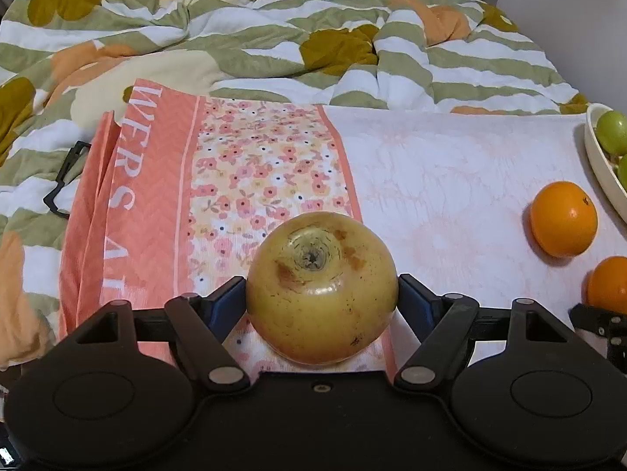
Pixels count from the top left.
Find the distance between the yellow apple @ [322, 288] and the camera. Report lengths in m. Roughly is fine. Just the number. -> 0.12
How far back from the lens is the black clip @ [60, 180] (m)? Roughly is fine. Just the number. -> 0.41
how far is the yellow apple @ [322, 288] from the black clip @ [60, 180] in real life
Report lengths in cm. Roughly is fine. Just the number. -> 53
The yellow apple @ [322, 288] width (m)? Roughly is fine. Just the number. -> 0.07
